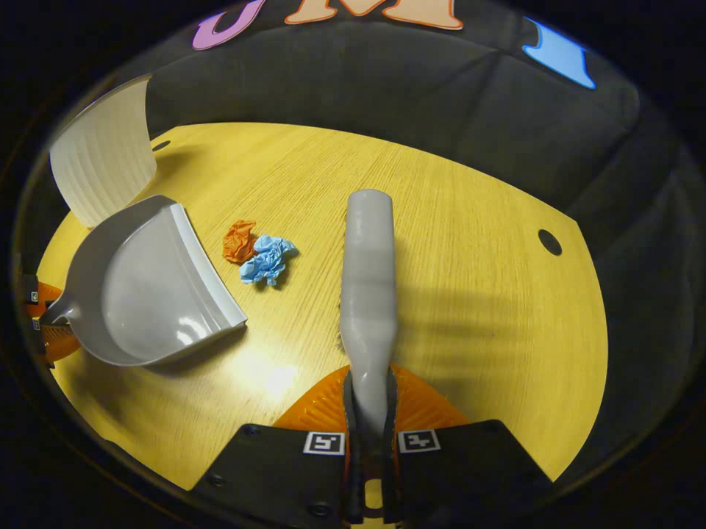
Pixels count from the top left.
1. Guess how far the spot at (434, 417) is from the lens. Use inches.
2.9in.
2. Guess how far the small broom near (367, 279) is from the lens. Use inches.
4.9in.
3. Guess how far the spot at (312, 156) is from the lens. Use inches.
12.4in.
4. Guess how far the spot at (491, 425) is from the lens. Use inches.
2.2in.
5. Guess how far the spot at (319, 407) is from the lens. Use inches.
3.4in.
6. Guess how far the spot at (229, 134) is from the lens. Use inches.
14.5in.
